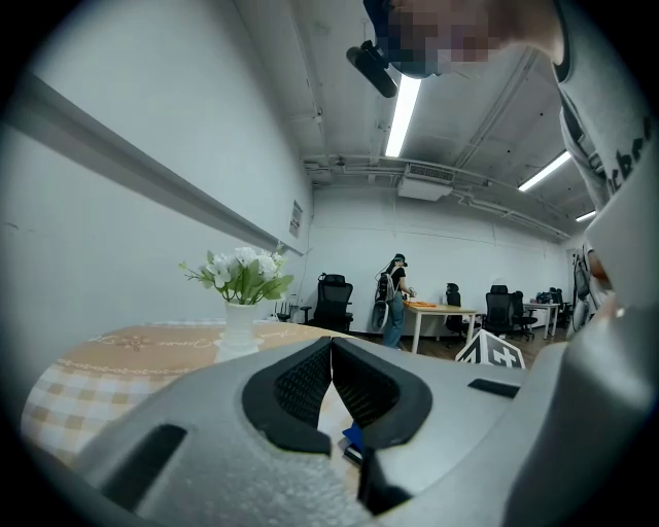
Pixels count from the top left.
Find the distance between the wall sign at column 296, row 219 and the camera. Report lengths in centimeters. Roughly is fine. Don't use digits.
=> Two hundred fifty-six centimetres.
Point column 305, row 154 — depth (centimeters)? Roughly is fine. Don't use digits.
=> Two hundred forty-one centimetres.
How far is point column 338, row 266 from where the picture was taken (centimeters)? Roughly is fine. Don't use digits.
=> Three hundred four centimetres.
If you stretched a string from point column 408, row 349 straight to point column 296, row 167, how long would it be (centimeters)? Roughly is fine. Don't use digits.
=> Three hundred fifty-five centimetres.
what depth is point column 408, row 349 at
Report lengths in centimeters. Roughly is fine. Don't use digits.
=> Two hundred twenty-six centimetres.
please estimate depth for point column 211, row 229
Report lengths in centimeters. Roughly is fine. Don't use digits.
=> One hundred twelve centimetres.
Could you check which is nearer to the camera, point column 403, row 286 or point column 406, row 273?
=> Point column 403, row 286.
How far does point column 296, row 167 lie from the point of view of this shot (centimeters)? Roughly is fine. Don't use digits.
=> Two hundred twenty-five centimetres.
